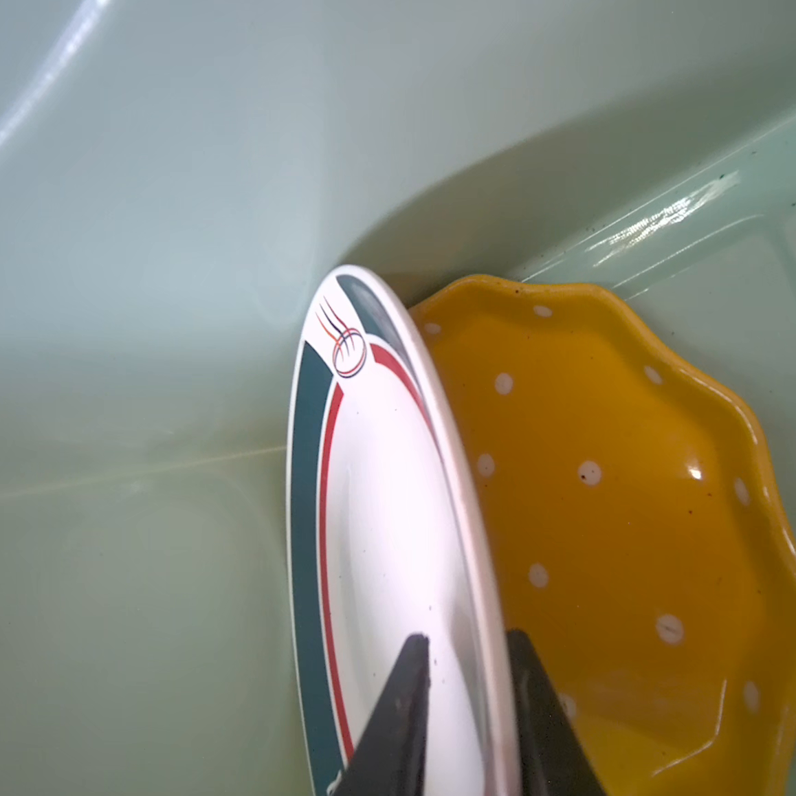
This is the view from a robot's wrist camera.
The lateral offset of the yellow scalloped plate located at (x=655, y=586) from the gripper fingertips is 62 mm right.
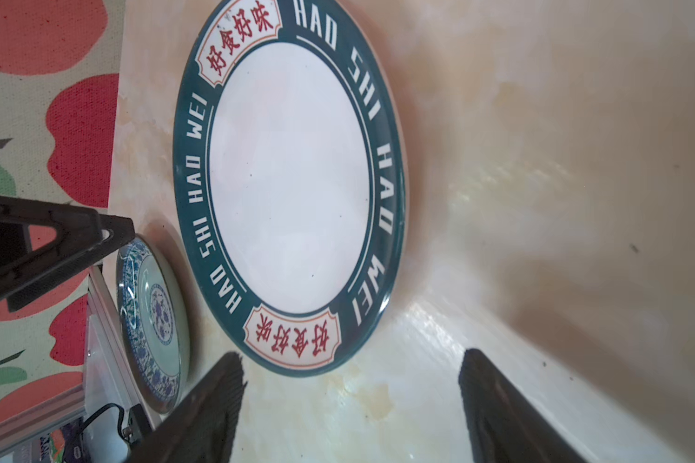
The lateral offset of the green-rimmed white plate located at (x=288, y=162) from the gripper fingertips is 30 mm left.
